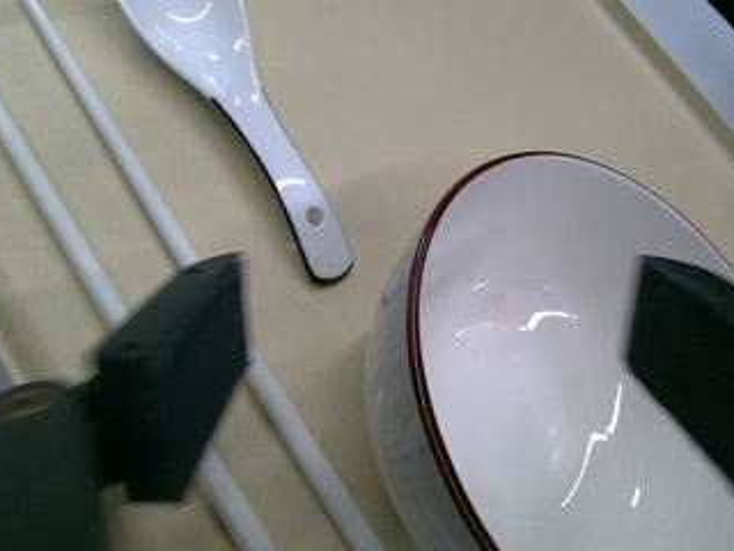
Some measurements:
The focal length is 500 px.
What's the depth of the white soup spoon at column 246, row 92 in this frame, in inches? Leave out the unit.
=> 6.6
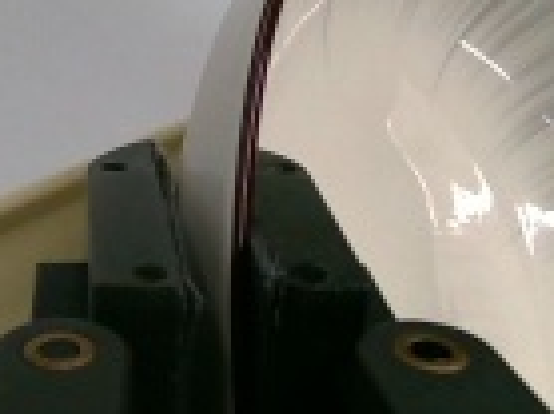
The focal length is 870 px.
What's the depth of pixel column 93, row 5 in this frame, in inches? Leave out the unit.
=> 8.1
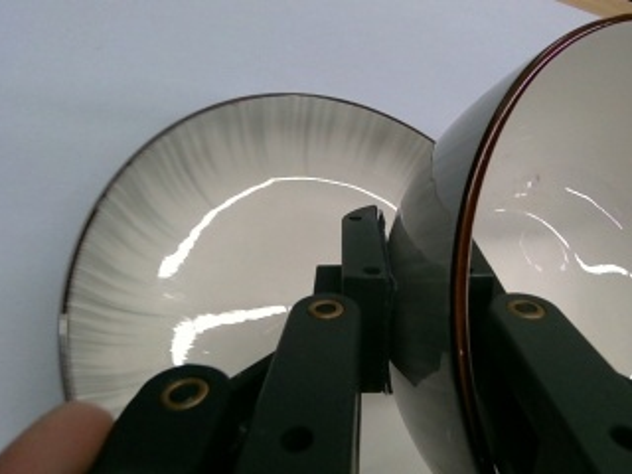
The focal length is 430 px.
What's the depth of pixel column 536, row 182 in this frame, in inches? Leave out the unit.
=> 5.8
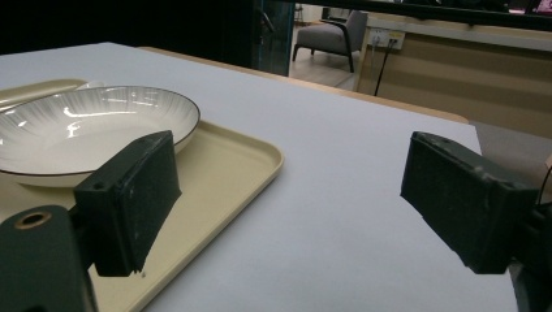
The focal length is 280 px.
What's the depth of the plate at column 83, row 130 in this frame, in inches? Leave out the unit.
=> 12.2
